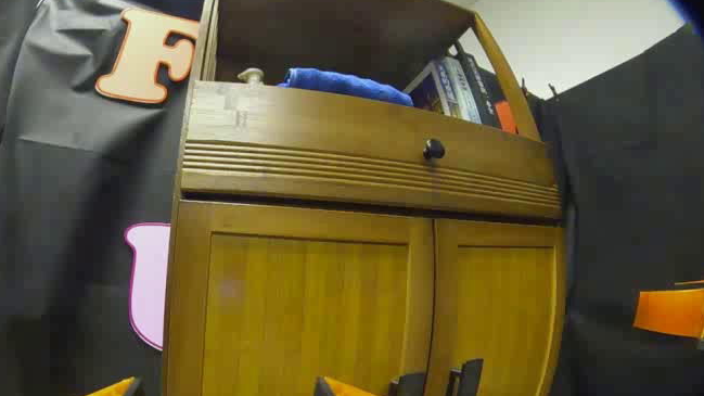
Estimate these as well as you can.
- Note to self: check how much farther point (x=410, y=237) is from the camera than point (x=246, y=191). I need it in centimeters. Round it.
- Roughly 5 cm.
- Note to self: check how much farther point (x=277, y=101) is from the camera than point (x=235, y=186). I need it in centimeters. Round it.
- Roughly 4 cm.
- Note to self: check how much farther point (x=416, y=260) is from the camera than point (x=350, y=365). I need it in centimeters. Round it.
- Roughly 5 cm.
- Find the depth of point (x=286, y=177). I need it in centimeters. Round it.
- Roughly 29 cm.
- What's the 3D distance point (x=350, y=365) to point (x=246, y=191)? I need it in centimeters. Round it.
- Roughly 19 cm.
- Find the real distance, not the image one, between point (x=286, y=177) and point (x=416, y=260). I need it in centimeters. Round it.
- Roughly 15 cm.
- I need the actual distance from point (x=235, y=186) to point (x=410, y=237), not the on-screen one. I need it in centimeters. Round it.
- Roughly 17 cm.
